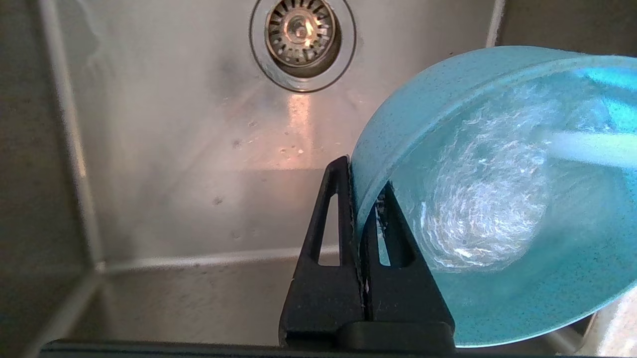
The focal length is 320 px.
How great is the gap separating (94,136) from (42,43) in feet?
0.29

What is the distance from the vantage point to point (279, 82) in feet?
1.21

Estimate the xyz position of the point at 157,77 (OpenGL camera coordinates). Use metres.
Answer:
(-0.166, 0.112, -0.329)

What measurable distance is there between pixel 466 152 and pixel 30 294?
338 millimetres

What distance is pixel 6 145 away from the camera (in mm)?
237

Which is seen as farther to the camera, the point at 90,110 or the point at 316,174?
the point at 316,174

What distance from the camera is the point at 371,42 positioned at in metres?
0.38

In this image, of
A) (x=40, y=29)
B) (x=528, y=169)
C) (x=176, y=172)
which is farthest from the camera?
(x=176, y=172)

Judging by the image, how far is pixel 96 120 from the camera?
1.055ft

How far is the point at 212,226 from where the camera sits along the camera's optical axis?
39.5 cm

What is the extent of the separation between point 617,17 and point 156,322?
19.93 inches

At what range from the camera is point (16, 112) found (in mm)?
249

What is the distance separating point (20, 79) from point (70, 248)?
6.29 inches

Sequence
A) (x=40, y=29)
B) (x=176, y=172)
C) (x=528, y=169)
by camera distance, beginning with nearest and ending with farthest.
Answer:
(x=528, y=169) → (x=40, y=29) → (x=176, y=172)

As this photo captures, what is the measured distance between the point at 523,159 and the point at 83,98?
0.37 m

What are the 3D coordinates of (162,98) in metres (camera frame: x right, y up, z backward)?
(-0.164, 0.092, -0.337)

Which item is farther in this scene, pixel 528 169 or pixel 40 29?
pixel 40 29

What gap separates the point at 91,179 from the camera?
33.4 centimetres

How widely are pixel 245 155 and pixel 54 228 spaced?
0.19m

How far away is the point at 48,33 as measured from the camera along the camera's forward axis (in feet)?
0.94

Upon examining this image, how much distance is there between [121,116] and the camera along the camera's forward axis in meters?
0.33

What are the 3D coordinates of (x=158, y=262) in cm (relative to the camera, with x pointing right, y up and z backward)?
(-19.2, -8.9, -38.4)

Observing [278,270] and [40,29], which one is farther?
[278,270]
